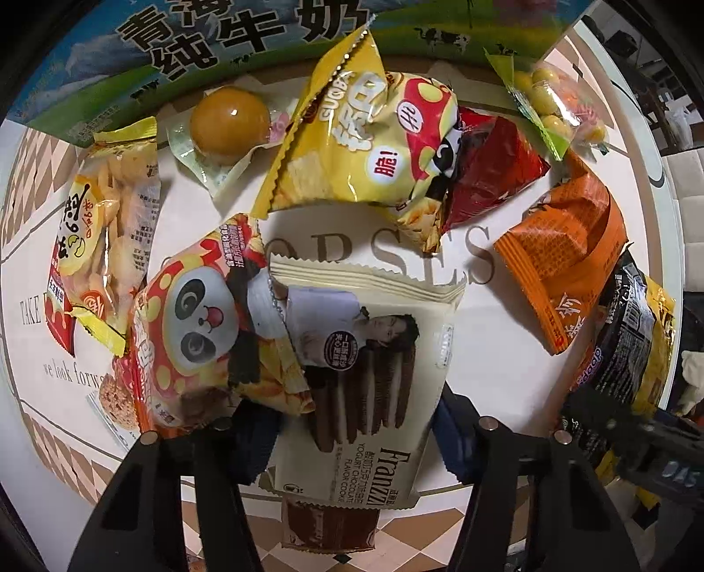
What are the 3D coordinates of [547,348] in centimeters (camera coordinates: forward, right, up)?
(15.1, 13.7, -3.3)

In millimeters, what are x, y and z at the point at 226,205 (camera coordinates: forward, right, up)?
(140, -73, 57)

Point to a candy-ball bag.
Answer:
(550,106)

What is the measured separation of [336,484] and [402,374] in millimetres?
54

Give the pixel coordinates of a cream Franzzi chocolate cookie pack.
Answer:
(365, 374)

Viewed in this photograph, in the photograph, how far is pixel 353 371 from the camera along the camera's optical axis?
0.089m

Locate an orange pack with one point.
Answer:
(568,251)

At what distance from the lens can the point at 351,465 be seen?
92 mm

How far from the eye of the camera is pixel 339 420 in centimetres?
9.1

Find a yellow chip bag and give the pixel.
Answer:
(352, 145)

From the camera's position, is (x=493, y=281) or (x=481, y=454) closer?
(x=481, y=454)

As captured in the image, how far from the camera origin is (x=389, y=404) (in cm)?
9.1

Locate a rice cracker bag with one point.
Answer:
(106, 233)

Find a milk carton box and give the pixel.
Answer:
[176, 53]

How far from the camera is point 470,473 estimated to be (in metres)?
0.063

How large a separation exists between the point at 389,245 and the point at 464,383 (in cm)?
9.4

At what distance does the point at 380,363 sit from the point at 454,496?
0.162 m

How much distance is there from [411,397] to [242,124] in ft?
0.479

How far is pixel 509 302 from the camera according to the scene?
0.483 feet

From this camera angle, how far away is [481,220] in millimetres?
144

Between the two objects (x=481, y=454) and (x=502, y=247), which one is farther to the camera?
(x=502, y=247)

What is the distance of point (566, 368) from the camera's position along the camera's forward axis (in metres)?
0.151

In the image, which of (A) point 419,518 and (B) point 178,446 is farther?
(A) point 419,518
